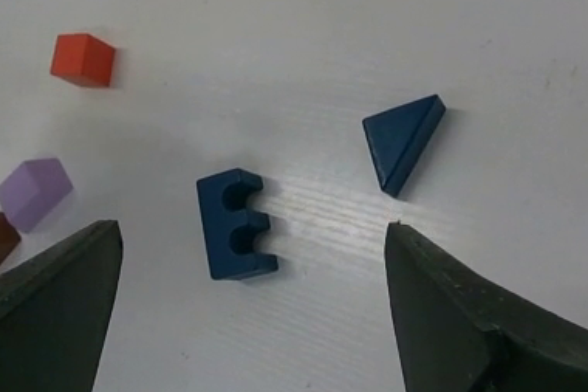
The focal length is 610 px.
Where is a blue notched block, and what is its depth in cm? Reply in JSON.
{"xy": [231, 225], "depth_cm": 33.9}
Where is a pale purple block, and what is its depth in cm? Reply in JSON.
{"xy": [37, 185], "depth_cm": 41.5}
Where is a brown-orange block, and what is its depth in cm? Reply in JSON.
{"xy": [82, 58], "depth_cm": 41.0}
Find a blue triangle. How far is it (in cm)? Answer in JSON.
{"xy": [399, 132], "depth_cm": 31.1}
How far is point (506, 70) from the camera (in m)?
0.32
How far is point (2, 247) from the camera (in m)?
0.43
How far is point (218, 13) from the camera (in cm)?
40.6
